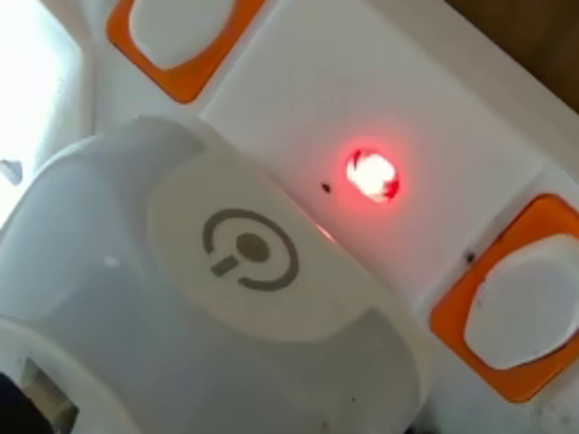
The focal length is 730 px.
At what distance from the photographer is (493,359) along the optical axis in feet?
0.271

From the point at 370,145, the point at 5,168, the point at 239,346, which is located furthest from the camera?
the point at 5,168

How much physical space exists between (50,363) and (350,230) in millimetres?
36

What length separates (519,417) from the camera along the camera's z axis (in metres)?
0.083

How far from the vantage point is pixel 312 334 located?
0.210ft

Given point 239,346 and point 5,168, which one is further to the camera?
point 5,168

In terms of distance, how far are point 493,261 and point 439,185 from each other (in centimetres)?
1.1

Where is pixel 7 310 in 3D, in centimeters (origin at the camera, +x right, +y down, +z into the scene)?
(-2.6, 0.9, 7.0)

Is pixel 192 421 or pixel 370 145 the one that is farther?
pixel 370 145

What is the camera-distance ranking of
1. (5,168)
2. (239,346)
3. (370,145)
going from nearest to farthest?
(239,346) → (370,145) → (5,168)

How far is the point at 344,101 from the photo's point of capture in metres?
0.084

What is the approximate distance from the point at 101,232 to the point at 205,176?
0.011 m

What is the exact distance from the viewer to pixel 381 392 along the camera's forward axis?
6.9 centimetres

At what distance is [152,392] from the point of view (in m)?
0.063

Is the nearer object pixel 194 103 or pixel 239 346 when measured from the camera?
pixel 239 346

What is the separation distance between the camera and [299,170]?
3.42 inches

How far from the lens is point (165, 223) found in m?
0.065

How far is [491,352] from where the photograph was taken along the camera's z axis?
8.2 centimetres

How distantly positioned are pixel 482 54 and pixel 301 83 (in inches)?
0.89

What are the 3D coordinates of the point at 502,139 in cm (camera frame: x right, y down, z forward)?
(2.4, -0.9, 7.8)

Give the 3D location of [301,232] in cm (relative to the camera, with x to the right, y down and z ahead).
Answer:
(0.1, 0.2, 7.2)

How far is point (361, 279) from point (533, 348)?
0.024 meters

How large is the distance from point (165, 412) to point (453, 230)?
0.038 meters
